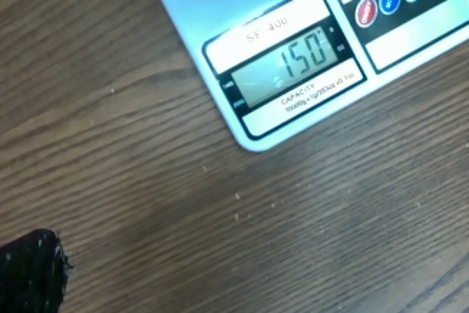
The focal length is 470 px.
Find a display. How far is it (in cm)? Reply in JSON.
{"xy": [301, 56], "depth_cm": 23.7}
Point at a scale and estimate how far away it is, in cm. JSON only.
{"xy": [309, 19], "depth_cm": 23.7}
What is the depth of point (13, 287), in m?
0.078
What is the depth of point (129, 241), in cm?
24.2
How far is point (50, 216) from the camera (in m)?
0.241
